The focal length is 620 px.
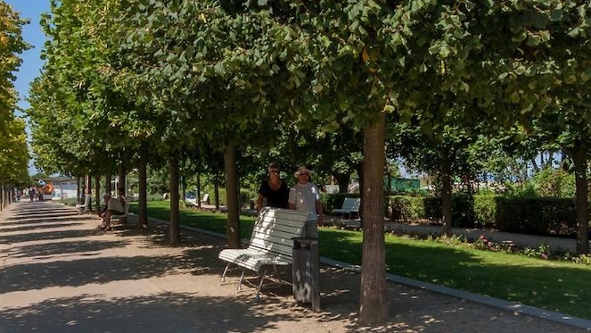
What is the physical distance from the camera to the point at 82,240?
18112mm

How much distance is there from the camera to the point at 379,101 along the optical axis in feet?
17.1

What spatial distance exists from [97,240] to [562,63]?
601 inches

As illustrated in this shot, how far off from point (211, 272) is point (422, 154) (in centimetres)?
1111

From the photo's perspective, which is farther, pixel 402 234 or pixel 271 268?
pixel 402 234

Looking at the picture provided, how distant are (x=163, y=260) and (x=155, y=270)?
4.70 ft

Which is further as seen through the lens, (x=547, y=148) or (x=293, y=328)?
(x=547, y=148)

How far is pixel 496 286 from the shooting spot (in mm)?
8767

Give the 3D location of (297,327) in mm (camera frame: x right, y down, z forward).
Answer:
(16, 1699, 6554)

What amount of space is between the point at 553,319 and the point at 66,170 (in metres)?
36.8

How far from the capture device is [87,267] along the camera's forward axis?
11.8m

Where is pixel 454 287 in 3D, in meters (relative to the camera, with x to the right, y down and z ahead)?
(2.20, 1.68, 8.74)

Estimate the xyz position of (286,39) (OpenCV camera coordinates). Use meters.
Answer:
(-0.08, -1.02, 5.05)

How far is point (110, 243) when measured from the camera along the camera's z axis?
16.8 m

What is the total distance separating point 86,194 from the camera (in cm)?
4255

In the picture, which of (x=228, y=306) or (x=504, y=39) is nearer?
(x=504, y=39)

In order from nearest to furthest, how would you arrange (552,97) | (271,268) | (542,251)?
(552,97) < (271,268) < (542,251)

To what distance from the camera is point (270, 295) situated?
8.27m

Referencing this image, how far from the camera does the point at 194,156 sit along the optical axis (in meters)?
16.4

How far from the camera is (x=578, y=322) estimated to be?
20.7ft

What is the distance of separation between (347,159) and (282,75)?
16.0 m

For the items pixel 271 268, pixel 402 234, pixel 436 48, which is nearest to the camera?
pixel 436 48

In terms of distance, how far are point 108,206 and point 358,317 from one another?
55.6 feet
